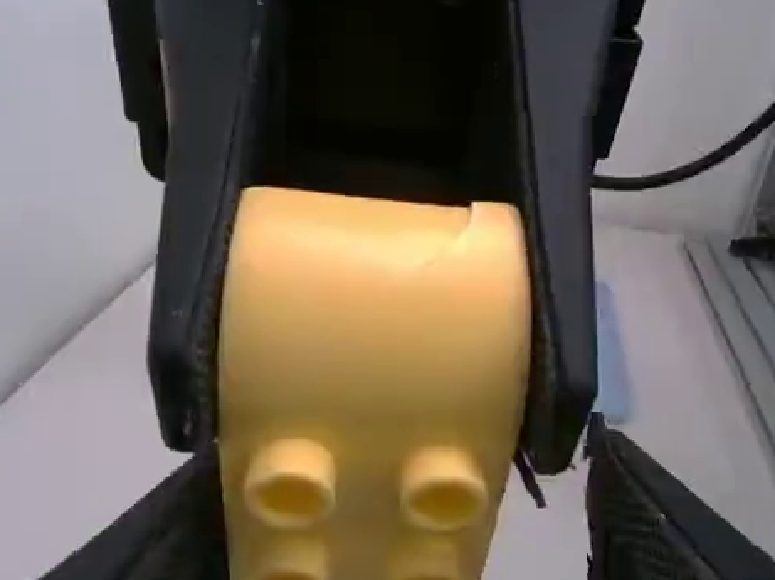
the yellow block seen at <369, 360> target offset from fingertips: Left by 5 mm, up by 33 mm, back by 18 mm.
